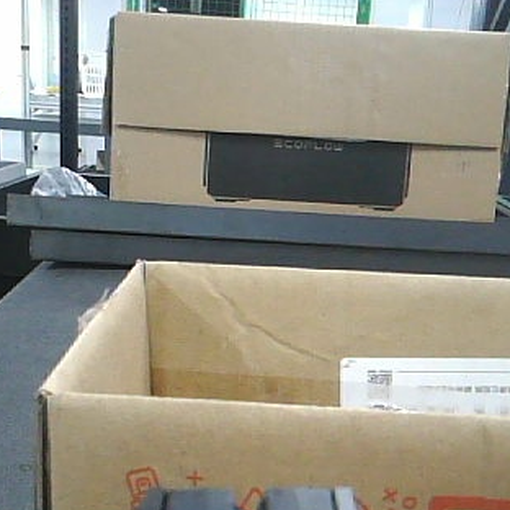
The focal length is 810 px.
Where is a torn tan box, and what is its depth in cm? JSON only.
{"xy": [239, 111], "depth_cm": 94.8}
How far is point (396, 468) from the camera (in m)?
0.226
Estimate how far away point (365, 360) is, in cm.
35.8
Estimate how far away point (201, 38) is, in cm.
93.4
